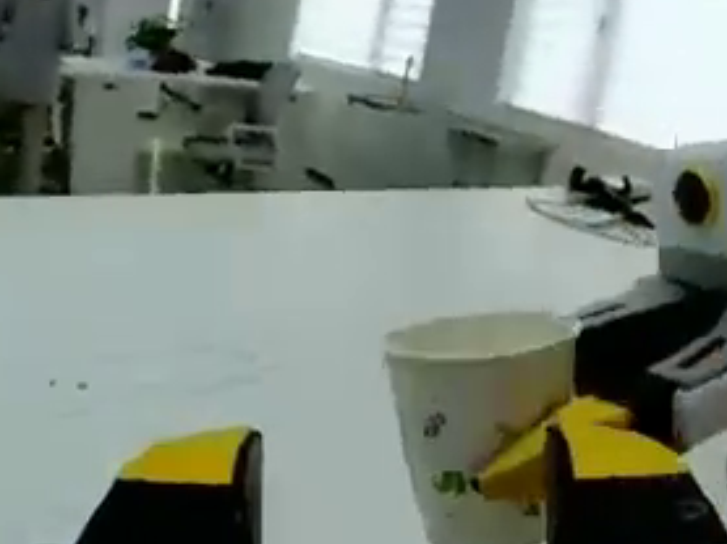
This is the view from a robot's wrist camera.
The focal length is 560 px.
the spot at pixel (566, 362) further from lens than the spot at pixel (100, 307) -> No
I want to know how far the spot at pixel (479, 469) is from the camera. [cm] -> Roughly 16.8 centimetres
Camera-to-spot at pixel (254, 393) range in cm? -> Roughly 56.2 centimetres
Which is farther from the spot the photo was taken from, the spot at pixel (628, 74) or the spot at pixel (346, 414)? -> The spot at pixel (628, 74)
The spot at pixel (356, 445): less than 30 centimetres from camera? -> No
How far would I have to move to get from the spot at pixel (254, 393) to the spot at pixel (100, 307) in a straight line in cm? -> Roughly 24.6 centimetres
